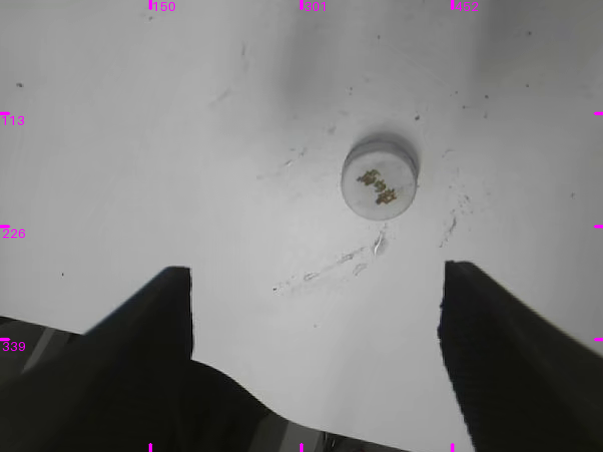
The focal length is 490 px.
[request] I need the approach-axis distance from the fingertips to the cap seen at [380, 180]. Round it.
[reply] Along where the gripper points, the separation between its tips and the cap seen at [380, 180] is 0.07 metres.
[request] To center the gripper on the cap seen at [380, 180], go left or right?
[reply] Aligning the TCP with the cap seen at [380, 180] requires a shift to the right.
